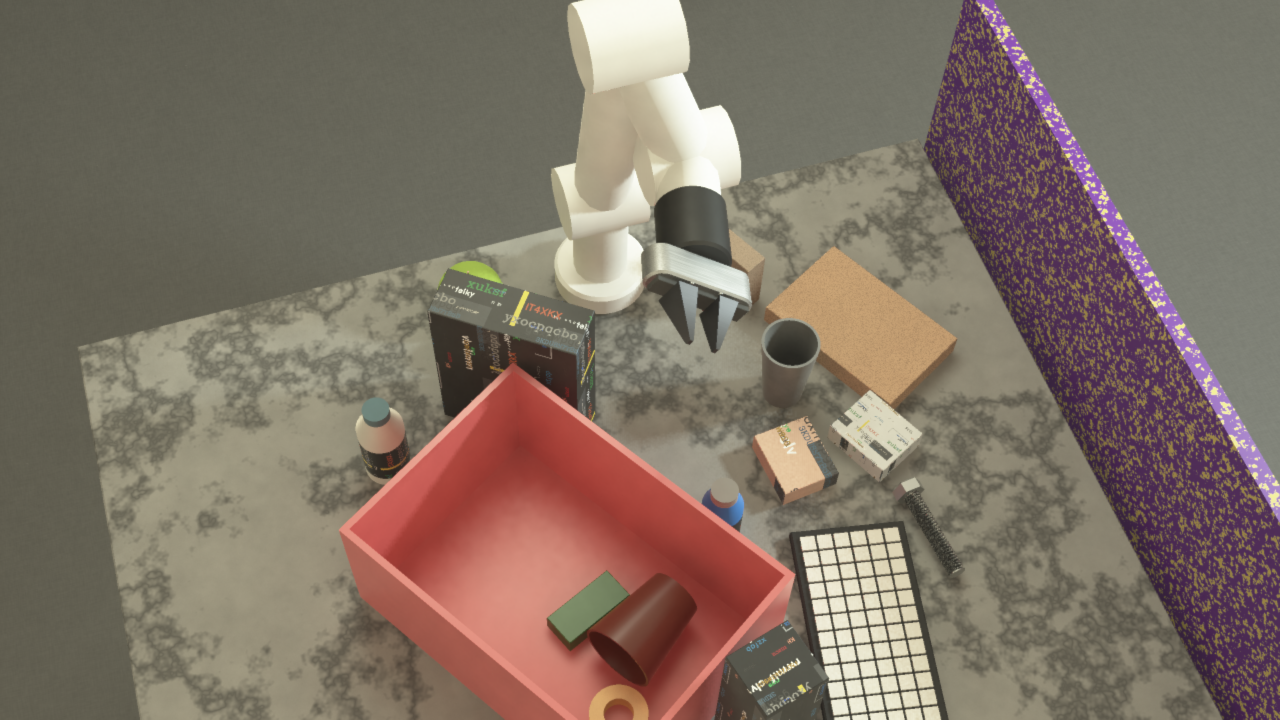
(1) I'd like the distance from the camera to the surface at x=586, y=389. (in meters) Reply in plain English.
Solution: The photo places the surface at x=586, y=389 at a depth of 1.79m.
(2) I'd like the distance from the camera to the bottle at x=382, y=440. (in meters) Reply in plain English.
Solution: The bottle at x=382, y=440 is at a depth of 1.76m.
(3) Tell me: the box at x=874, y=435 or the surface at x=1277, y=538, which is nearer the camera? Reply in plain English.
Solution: In the depth comparison of the box at x=874, y=435 and the surface at x=1277, y=538, the closer one is the surface at x=1277, y=538.
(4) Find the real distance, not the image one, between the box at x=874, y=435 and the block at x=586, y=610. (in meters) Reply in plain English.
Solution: The distance of the box at x=874, y=435 from the block at x=586, y=610 is about 0.39m.
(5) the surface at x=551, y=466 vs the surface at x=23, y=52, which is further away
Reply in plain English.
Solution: Of the surface at x=551, y=466 and the surface at x=23, y=52, the more distant from the viewpoint is the surface at x=23, y=52.
